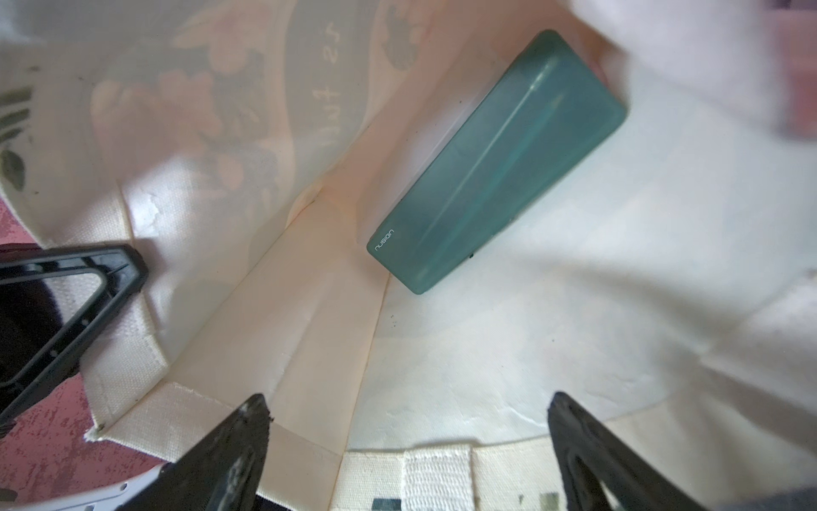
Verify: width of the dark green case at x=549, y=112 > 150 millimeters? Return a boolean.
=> False
